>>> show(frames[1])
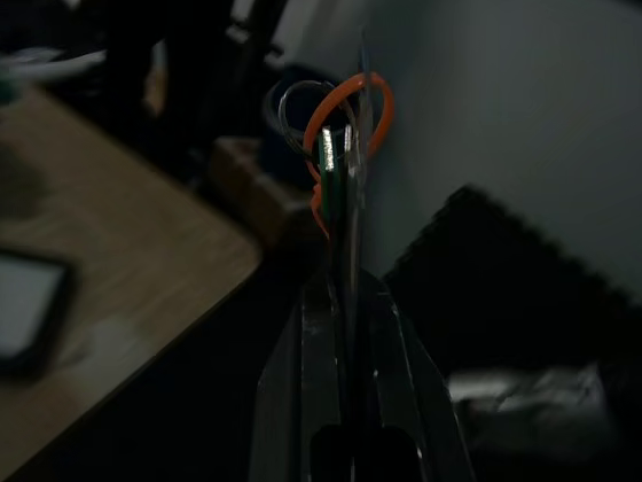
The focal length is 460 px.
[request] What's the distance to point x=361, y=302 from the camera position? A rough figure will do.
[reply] 9 cm.
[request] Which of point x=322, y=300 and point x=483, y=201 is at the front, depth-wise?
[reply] Point x=322, y=300.
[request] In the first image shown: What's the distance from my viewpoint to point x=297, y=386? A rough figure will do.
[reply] 7 cm.
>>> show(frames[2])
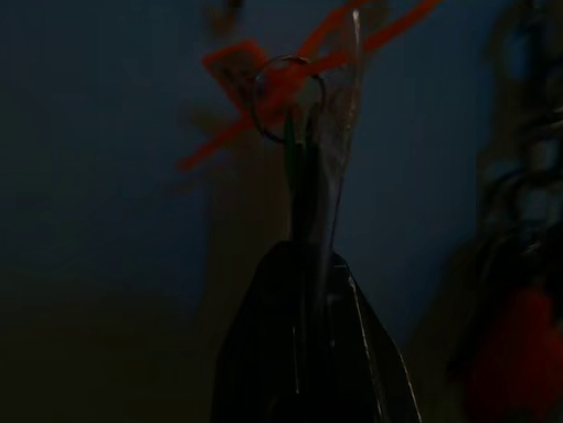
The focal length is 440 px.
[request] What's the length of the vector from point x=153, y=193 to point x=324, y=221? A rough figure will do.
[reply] 5 cm.
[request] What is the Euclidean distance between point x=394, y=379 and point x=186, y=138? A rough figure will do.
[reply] 7 cm.
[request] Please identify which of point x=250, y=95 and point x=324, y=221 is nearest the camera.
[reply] Point x=324, y=221.
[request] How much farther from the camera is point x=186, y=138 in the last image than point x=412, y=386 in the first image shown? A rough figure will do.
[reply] 4 cm.
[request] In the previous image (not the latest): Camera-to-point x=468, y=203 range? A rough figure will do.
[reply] 96 cm.
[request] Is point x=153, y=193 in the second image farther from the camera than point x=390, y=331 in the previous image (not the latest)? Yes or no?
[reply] Yes.
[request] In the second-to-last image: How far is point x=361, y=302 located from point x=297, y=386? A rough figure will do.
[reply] 2 cm.
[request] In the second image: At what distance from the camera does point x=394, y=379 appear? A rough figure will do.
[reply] 7 cm.
